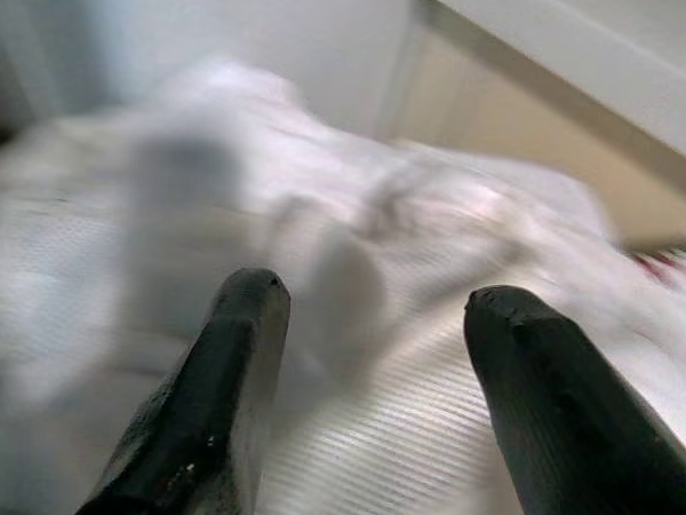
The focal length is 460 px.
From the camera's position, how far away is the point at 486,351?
3.59 inches

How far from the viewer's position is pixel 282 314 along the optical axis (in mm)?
98

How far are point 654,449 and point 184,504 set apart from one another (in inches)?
2.26

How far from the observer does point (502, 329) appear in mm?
83

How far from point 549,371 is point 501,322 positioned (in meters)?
0.017

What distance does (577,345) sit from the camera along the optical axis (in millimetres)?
71

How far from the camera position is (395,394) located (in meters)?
0.107

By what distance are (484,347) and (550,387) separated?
0.026 metres

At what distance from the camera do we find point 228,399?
0.205ft

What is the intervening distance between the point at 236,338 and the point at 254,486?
2.3cm

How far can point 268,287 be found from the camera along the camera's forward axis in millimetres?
91

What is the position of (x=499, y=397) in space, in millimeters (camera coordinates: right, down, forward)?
(28, 26, 84)

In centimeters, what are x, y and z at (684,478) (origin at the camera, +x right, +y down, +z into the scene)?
(4.1, 2.7, 5.5)

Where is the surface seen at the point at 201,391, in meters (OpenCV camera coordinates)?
(-0.019, 0.018, 0.063)

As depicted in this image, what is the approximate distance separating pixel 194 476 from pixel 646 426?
57 mm

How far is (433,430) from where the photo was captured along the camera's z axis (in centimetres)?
10.2

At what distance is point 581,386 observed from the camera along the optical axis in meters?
0.064
